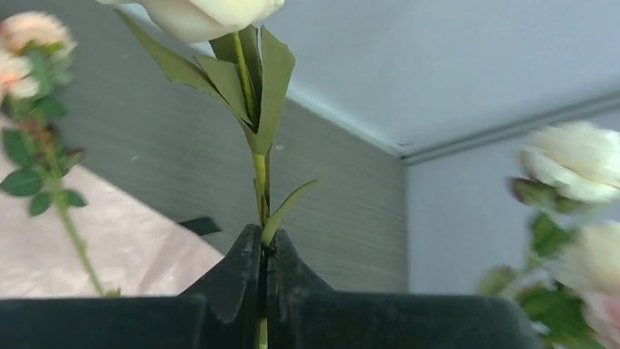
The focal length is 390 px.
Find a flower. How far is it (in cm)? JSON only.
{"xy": [577, 158], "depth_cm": 27.8}
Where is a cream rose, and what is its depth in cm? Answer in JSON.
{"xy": [605, 260], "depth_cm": 25.0}
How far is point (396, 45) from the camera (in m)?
0.617
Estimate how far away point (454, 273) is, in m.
0.808
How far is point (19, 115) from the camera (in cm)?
41.5
